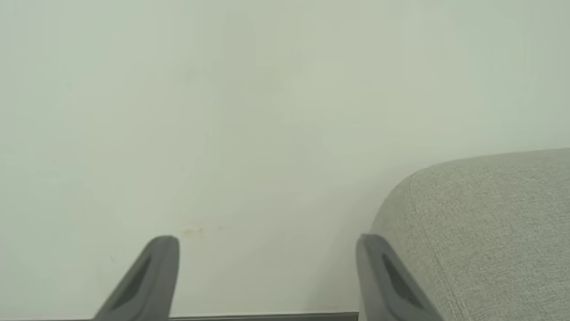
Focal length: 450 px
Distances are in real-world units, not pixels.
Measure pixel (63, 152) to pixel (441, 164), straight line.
47.4 cm
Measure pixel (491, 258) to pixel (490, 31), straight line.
28.4 cm
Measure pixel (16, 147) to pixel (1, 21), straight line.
15.7 cm
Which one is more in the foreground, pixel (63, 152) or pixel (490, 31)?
pixel (490, 31)
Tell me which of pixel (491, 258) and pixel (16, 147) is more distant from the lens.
pixel (16, 147)
